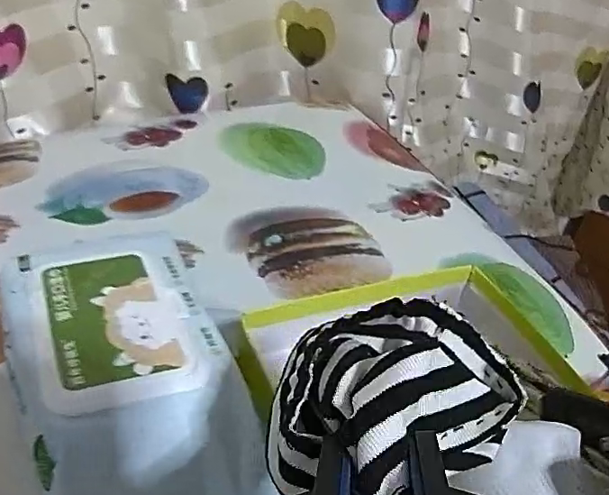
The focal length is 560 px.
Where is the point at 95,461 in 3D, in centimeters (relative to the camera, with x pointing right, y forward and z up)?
(-7.3, 17.0, -7.0)

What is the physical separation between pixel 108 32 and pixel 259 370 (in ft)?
1.27

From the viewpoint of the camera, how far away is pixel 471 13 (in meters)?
0.64

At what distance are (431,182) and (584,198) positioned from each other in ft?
1.93

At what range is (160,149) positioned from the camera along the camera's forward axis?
46.1cm

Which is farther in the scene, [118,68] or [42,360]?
[118,68]

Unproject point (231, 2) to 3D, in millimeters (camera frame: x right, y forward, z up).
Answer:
(-76, 507, 241)

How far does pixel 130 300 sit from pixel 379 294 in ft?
0.46

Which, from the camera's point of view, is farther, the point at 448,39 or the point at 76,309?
the point at 448,39

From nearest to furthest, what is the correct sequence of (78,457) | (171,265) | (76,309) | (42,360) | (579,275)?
(78,457), (42,360), (76,309), (171,265), (579,275)

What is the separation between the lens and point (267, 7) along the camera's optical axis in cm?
53.6

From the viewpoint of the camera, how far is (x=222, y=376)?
0.673ft

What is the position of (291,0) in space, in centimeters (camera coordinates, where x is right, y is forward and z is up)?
(-1.9, 54.4, 25.9)

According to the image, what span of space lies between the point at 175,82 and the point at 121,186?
166 mm

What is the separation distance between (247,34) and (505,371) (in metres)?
0.49

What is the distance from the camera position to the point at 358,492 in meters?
0.10

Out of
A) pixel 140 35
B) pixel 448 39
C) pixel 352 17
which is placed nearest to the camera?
pixel 140 35

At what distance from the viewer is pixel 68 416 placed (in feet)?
0.56

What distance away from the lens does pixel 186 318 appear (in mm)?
224

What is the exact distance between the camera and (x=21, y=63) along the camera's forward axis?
1.423ft

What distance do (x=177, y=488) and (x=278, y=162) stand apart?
326 millimetres

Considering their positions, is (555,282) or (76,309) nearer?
(76,309)

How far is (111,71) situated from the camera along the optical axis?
508 millimetres
